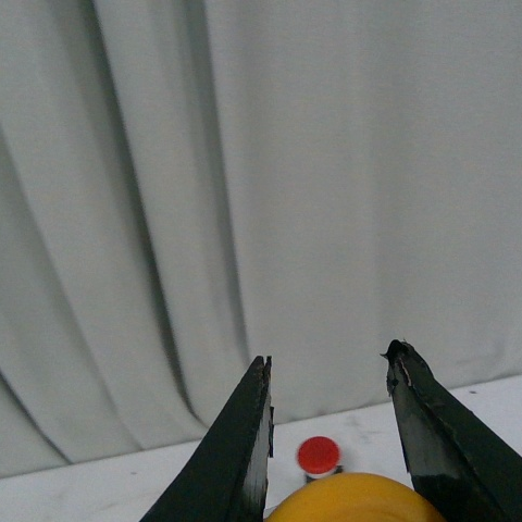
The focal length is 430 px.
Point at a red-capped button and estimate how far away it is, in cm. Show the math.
Pixel: (319, 451)
Endpoints: (297, 455), (339, 455)
Span in the image = 339 - 297 = 42 px
Physical span ≈ 4.2 cm
Depth = focal length · physical span / span in the image = 430 · 4.2 / 42 = 43.0 cm
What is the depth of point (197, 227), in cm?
35.3
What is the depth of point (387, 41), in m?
0.30
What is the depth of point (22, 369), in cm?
42.1
